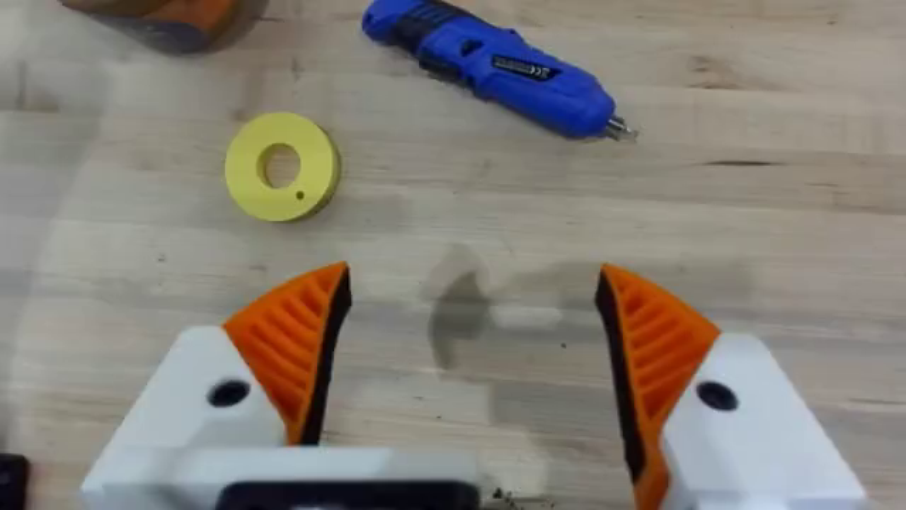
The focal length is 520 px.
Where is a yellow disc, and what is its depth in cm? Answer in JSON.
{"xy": [275, 204], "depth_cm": 40.8}
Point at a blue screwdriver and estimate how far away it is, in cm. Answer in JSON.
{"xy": [476, 54], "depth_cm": 37.9}
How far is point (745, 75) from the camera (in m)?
0.402
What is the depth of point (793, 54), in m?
0.401
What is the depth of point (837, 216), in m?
0.390
